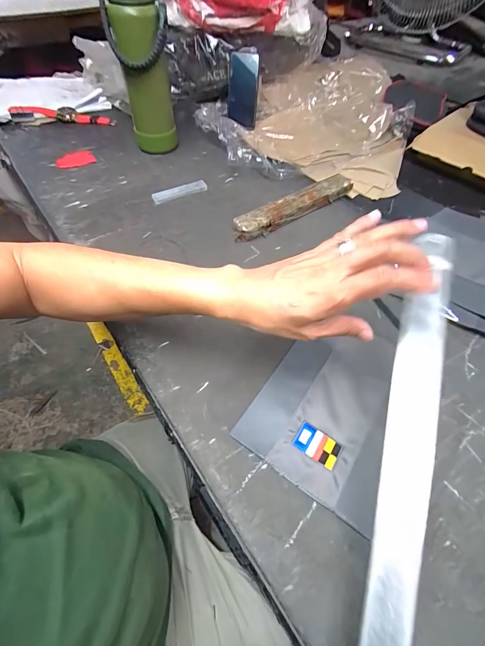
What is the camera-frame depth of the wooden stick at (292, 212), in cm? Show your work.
Opposite edges: (236, 232), (351, 181)
True span across the view ≈ 23.7 cm
Apparent span = sqrt((351 - 236)^2 + (232 - 181)^2) = 126 px
Focal length ≈ 300 px
Depth = focal length * true span / apparent span = 300 * 23.7 / 126 = 56.4 cm
